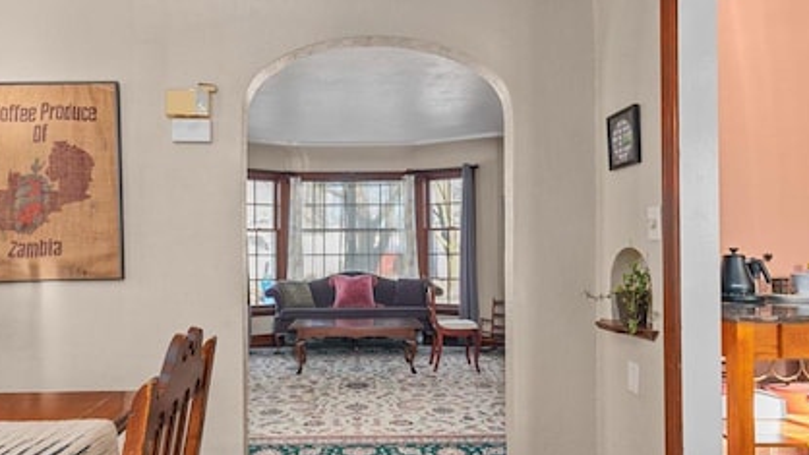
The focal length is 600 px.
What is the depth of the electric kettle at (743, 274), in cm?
246.1
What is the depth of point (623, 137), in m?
2.488
